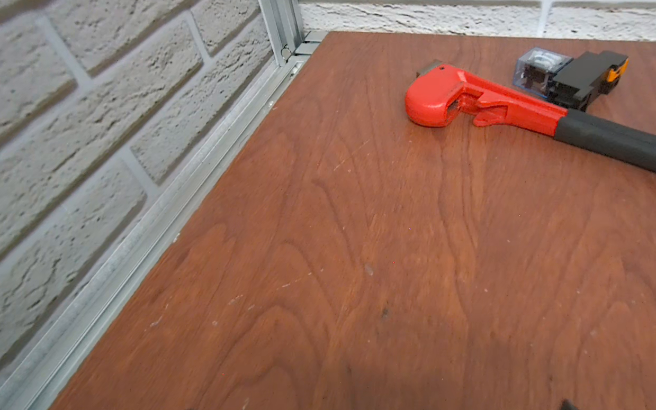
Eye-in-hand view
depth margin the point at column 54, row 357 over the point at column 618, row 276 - 90 millimeters
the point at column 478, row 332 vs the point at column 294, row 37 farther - the point at column 294, row 37
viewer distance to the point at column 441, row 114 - 258 millimeters
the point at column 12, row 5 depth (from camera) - 234 millimeters
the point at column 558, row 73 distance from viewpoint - 250 millimeters
